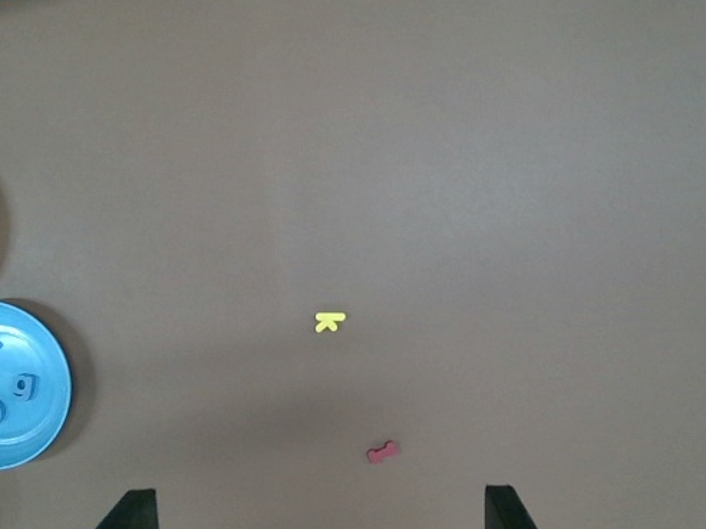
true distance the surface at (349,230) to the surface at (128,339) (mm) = 290
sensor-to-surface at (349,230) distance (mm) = 635
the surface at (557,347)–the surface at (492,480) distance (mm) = 173
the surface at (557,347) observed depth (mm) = 626
